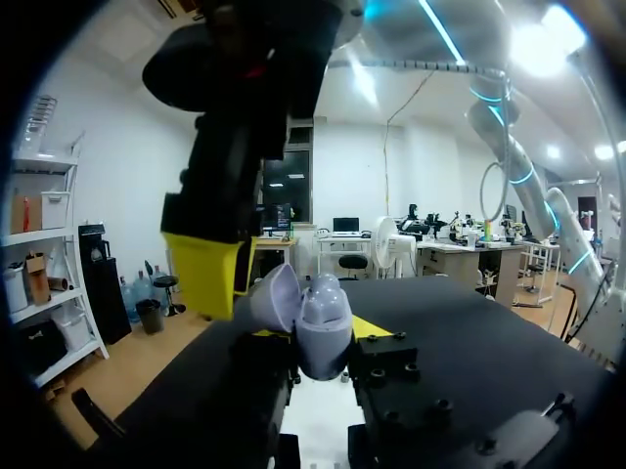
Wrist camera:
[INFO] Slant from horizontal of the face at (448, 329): 0 deg
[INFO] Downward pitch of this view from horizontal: 4 deg
